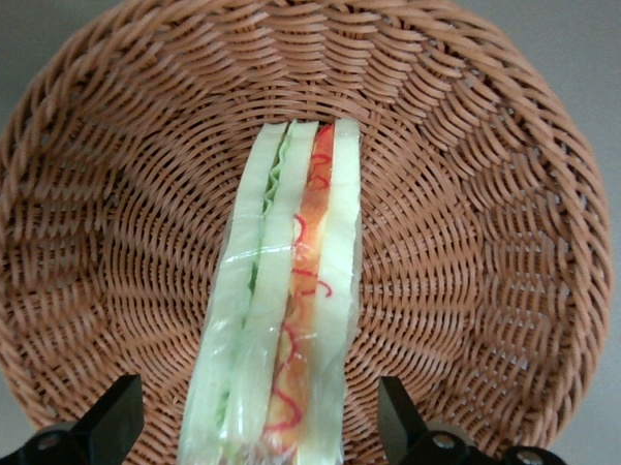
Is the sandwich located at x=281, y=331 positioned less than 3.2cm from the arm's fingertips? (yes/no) No.
